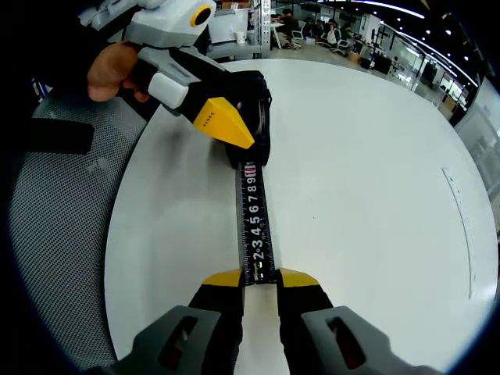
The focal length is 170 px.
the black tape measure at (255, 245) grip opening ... 2.5 cm
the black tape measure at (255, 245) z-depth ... 12.3 cm
